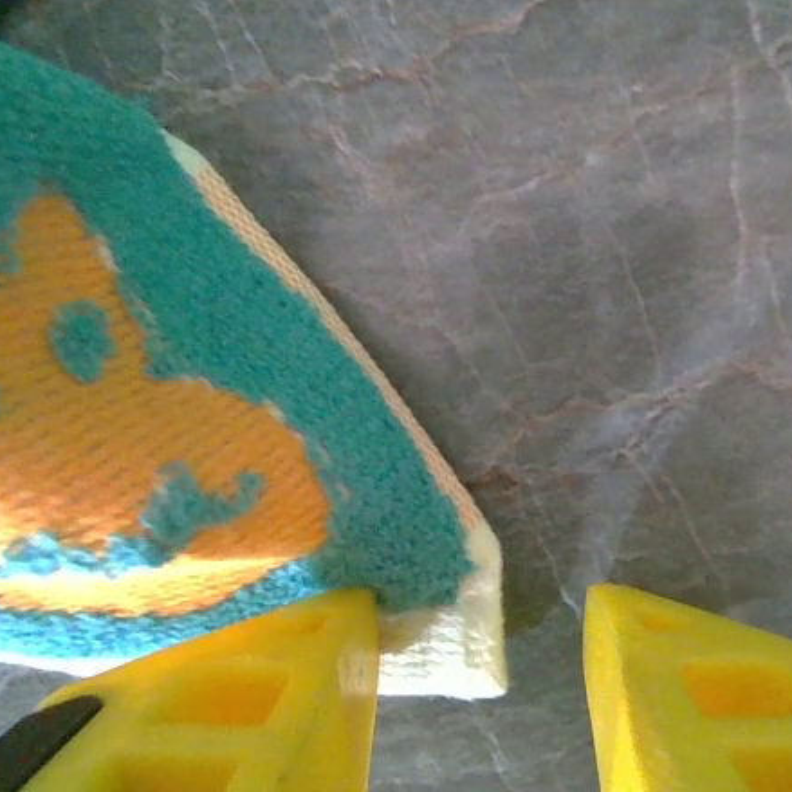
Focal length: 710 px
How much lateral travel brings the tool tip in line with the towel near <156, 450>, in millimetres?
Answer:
Left 38 millimetres
